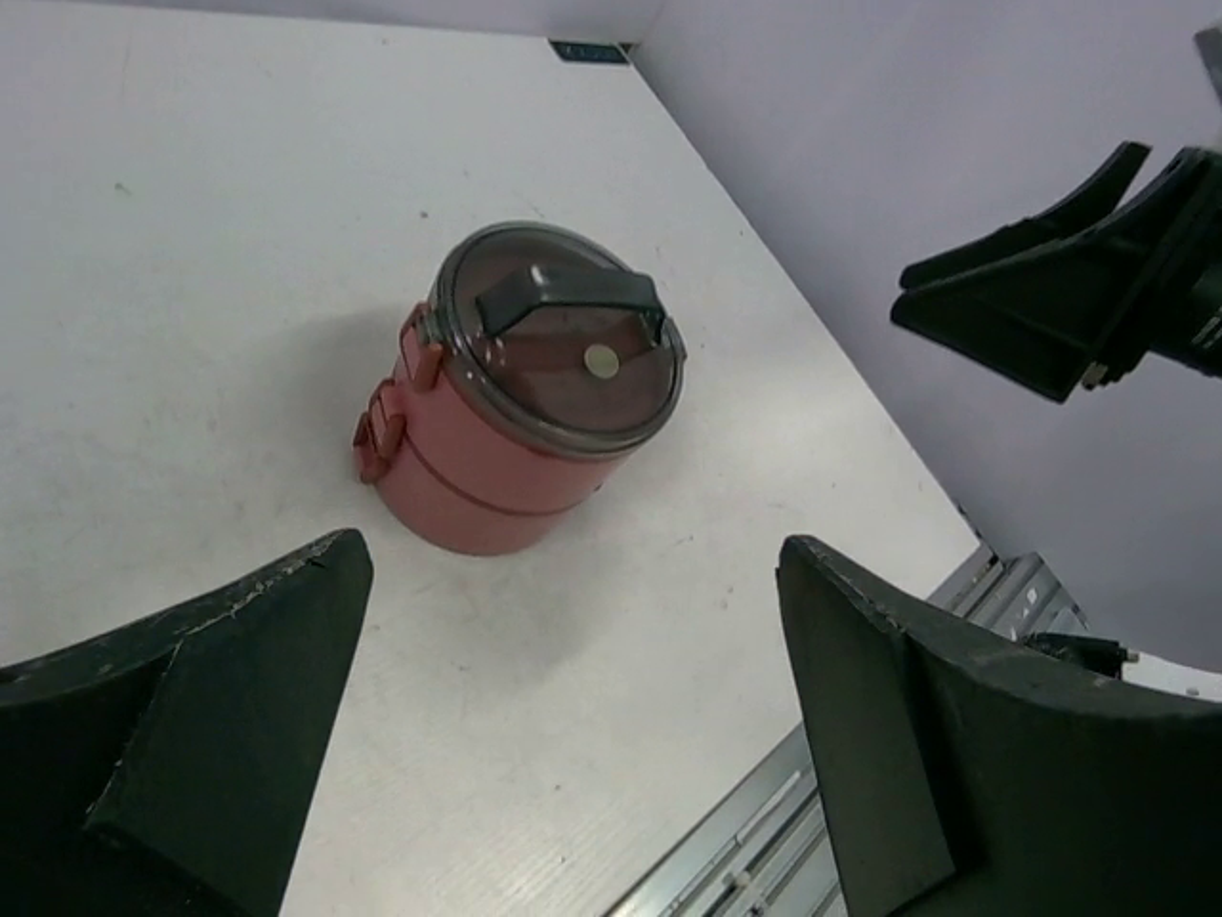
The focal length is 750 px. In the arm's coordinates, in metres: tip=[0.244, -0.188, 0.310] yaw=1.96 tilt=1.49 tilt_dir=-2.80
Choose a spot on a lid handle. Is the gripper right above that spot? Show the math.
Lid handle: at (531, 287)
Where the gripper would land: (290, 795)
Offset right in the picture: about 0.031 m
Offset up in the picture: about 0.198 m
Picture right, in the arm's axes = (cos(yaw), sin(yaw)) = (cos(1.96), sin(1.96)) = (-0.379, 0.925)
Picture up, in the arm's axes = (-sin(yaw), cos(yaw)) = (-0.925, -0.379)
Move = offset right * picture right + offset up * picture up = 0.031 * (-0.379, 0.925) + 0.198 * (-0.925, -0.379) = (-0.195, -0.046) m
Target = tip + move = (0.244, -0.188) + (-0.195, -0.046) = (0.049, -0.234) m
Distance to move = sqrt((-0.195)^2 + (-0.046)^2) = 0.200 m
Lined up (within 0.02 m)? 0.200 >= 0.02, so no
